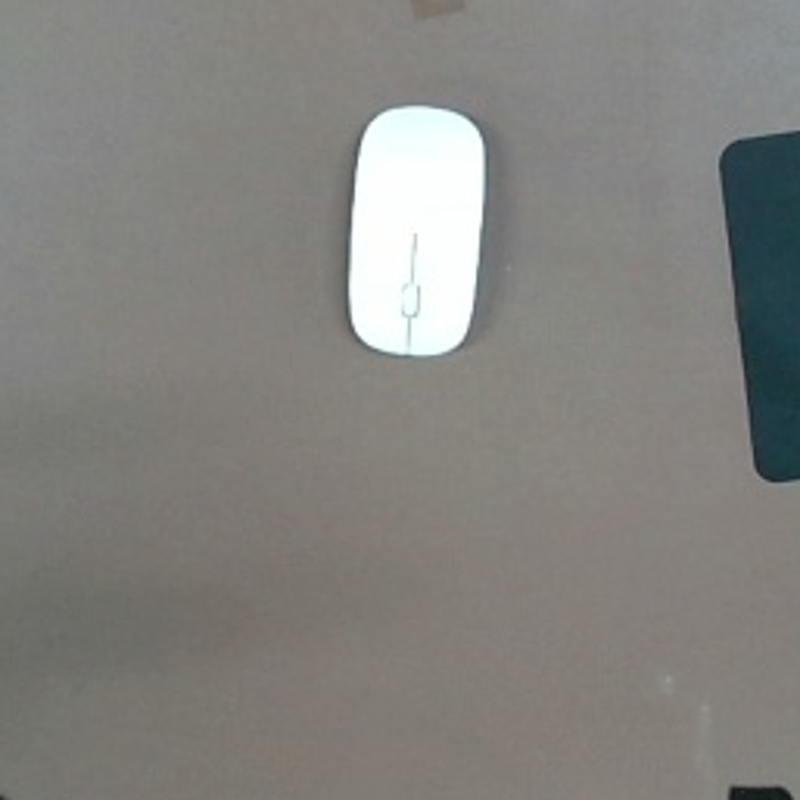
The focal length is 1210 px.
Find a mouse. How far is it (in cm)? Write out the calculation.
Location: (418, 182)
Edge pixels: (409, 356), (424, 108)
Size in pixels = √((424 - 409)² + (356 - 108)²) = 248 px
True size ≈ 11.3 cm
Distance from the camera = focal length · true size / size in pixels = 1210 · 11.3 / 248 = 55.1 cm
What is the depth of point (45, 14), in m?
0.546
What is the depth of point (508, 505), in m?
0.580
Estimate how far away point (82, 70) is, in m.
0.550
